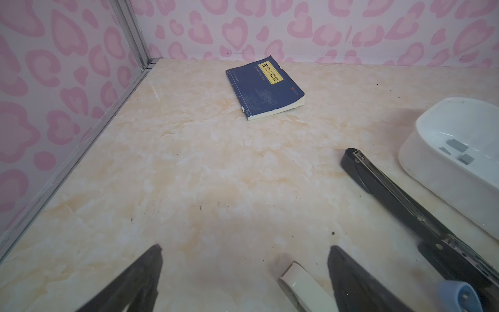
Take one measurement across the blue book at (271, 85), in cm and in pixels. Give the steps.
True size ≈ 13.0 cm
Edges: (237, 96), (291, 79)
Size in pixels = √((291 − 237)² + (96 − 79)²) = 57 px
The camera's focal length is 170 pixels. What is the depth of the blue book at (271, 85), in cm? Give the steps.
Depth = focal length × true size ÷ size in pixels = 170 × 13.0 ÷ 57 = 38.8 cm
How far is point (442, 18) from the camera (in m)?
0.425
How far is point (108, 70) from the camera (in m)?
0.453
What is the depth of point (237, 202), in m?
0.256
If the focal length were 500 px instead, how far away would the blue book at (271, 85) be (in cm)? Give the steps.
Depth = focal length × true size ÷ size in pixels = 500 × 13.0 ÷ 57 = 114.0 cm
